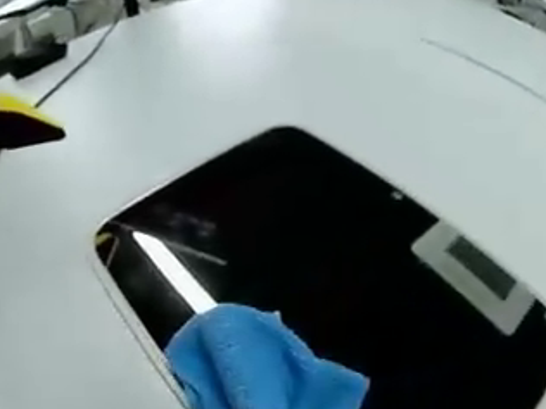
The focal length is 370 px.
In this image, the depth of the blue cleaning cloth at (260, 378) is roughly 10.5 cm.
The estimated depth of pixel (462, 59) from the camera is 41.1 cm.
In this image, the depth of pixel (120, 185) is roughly 22.8 cm.
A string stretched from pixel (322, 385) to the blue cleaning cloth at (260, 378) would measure 2.3 cm.
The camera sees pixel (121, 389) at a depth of 13.2 cm.
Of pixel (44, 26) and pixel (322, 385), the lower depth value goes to pixel (322, 385).
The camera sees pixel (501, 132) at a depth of 28.0 cm.
